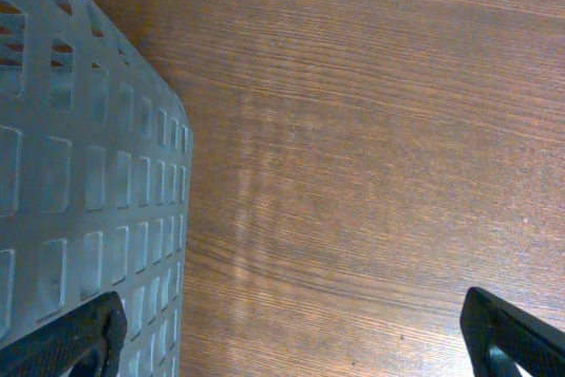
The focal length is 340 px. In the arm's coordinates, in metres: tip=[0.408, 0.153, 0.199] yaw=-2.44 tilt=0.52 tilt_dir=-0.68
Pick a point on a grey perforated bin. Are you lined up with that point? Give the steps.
Grey perforated bin: pixel (75, 140)
Where the gripper would land: (320, 238)
Error right in the image ≈ -0.087 m
Error up in the image ≈ 0.053 m
Image right, in the arm's axes = (cos(yaw), sin(yaw)) = (cos(-2.44), sin(-2.44)) = (-0.764, -0.645)
Image up, in the arm's axes = (-sin(yaw), cos(yaw)) = (0.645, -0.764)
Move = error right × image right + error up × image up = -0.087 × (-0.764, -0.645) + 0.053 × (0.645, -0.764) = (0.101, 0.016) m
Goal = tip + move = (0.408, 0.153) + (0.101, 0.016) = (0.509, 0.169) m
Distance to move = √(0.101² + 0.016²) = 0.102 m
Lined up (within 0.02 m)? 0.102 ≥ 0.02, so no
